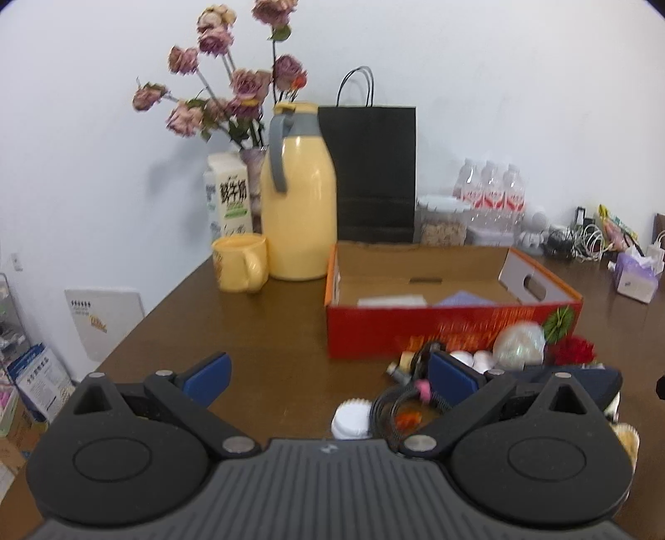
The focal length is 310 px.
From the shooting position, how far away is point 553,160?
0.671 metres

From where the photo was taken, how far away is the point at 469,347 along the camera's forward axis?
1.064ft

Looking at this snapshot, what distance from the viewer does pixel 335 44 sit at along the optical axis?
606 mm

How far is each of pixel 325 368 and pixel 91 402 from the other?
10.80 inches

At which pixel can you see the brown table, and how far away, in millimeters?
(258,332), 396 millimeters

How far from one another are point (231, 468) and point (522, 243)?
0.883 metres

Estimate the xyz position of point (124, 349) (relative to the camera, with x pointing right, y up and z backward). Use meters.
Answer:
(-0.281, -0.098, -0.347)

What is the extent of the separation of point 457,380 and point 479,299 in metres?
0.392

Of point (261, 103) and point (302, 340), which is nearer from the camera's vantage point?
point (302, 340)

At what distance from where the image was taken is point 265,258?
53.9 centimetres

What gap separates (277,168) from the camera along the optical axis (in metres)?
0.456

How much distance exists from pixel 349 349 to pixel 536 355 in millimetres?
201

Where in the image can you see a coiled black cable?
(395, 405)

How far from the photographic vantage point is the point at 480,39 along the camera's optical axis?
22.24 inches

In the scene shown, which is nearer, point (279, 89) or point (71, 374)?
point (279, 89)

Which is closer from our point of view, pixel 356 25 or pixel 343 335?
pixel 343 335

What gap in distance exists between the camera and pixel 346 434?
22.8cm

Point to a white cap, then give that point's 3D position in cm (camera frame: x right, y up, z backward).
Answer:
(351, 418), at (1.8, -11.6, -23.8)

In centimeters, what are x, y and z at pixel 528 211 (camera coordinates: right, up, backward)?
(52.5, 17.4, -68.7)

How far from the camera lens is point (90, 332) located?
3.130 feet
